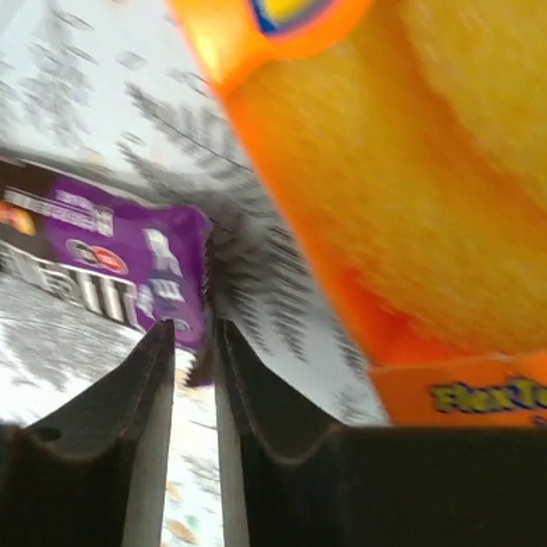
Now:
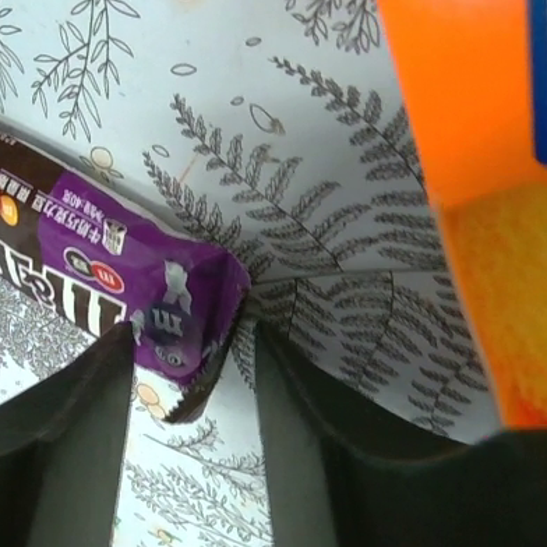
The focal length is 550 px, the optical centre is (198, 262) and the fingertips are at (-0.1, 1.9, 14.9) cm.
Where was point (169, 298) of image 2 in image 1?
[160, 265]
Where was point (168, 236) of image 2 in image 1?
[147, 209]
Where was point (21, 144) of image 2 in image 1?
[27, 163]
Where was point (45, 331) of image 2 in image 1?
[88, 337]
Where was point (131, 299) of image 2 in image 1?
[135, 276]
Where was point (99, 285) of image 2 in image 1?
[107, 269]
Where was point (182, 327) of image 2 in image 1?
[181, 291]
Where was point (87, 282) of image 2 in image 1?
[97, 270]
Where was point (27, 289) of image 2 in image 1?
[55, 292]
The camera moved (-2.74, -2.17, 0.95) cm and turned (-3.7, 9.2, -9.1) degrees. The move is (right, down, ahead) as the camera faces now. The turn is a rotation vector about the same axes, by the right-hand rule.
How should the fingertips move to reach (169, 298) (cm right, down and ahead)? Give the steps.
Match in image 1: (160, 265)
Lens distortion: small
With the camera's turn undone = (160, 265) rotated by (3.7, -9.2, 9.1) degrees = (73, 216)
Shift in x = 73 − 169 = -96 px
Pixels from centre = 73 − 198 = -125 px
Depth = (focal length × move right − pixels from centre × move ahead) / shift = (550 × (-2.74) − (-125) × 0.95) / (-96) = (-1507 − (-118.75)) / (-96) = -1388.25 / (-96) = 14.5 cm
Right of the camera = (x − centre x) × depth / focal length = (169 − 198) × 14.5 / 550 = -0.8 cm
Down from the camera = (y − centre y) × depth / focal length = (298 − 262) × 14.5 / 550 = 0.9 cm
Offset = (right, down, depth) − fingertips = (-0.8, 0.9, 14.5) − (-0.1, 1.9, 14.9) = (-0.7, -1.0, -0.4) cm
Between the fingers? yes
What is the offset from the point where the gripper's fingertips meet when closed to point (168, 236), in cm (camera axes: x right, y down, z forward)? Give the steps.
Match in image 1: (147, 209)
Lens distortion: small
With the camera's turn undone = (147, 209) rotated by (3.7, -9.2, 9.1) degrees = (68, 156)
Shift in x = 68 − 168 = -100 px
Pixels from centre = 68 − 198 = -130 px
Depth = (focal length × move right − pixels from centre × move ahead) / shift = (550 × (-2.74) − (-130) × 0.95) / (-100) = (-1507 − (-123.5)) / (-100) = -1383.5 / (-100) = 13.8 cm
Right of the camera = (x − centre x) × depth / focal length = (168 − 198) × 13.8 / 550 = -0.8 cm
Down from the camera = (y − centre y) × depth / focal length = (236 − 262) × 13.8 / 550 = -0.7 cm
Offset = (right, down, depth) − fingertips = (-0.8, -0.7, 13.8) − (-0.1, 1.9, 14.9) = (-0.7, -2.6, -1.1) cm
Between the fingers? no
